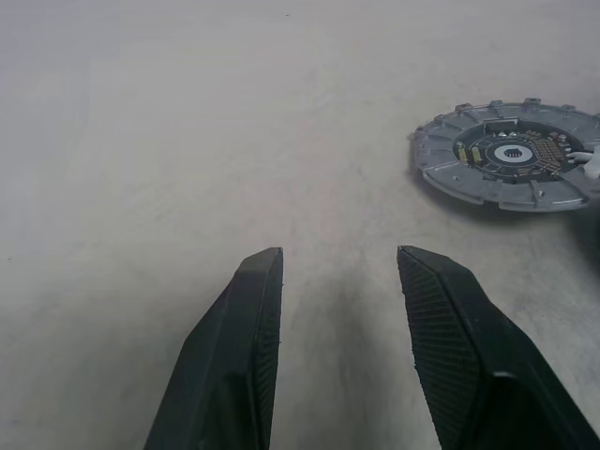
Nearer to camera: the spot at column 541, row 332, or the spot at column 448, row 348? the spot at column 448, row 348
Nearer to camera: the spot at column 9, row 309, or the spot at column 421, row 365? the spot at column 421, row 365
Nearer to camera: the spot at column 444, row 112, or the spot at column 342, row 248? the spot at column 342, row 248
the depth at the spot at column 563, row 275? 121 mm
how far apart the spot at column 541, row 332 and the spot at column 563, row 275 27 mm
